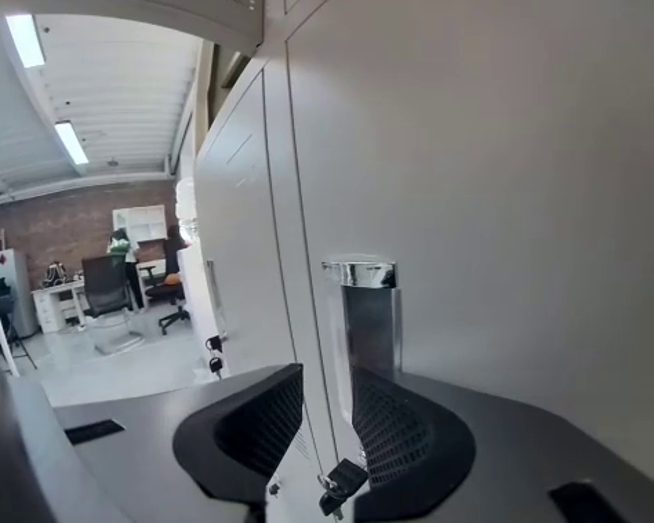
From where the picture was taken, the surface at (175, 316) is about 85.6 in away.
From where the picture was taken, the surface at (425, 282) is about 2.7 in away.
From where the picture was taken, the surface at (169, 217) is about 138.7 in away.
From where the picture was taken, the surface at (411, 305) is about 3.7 in away.
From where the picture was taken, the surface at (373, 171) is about 3.1 in away.
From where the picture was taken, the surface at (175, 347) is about 64.5 in away.
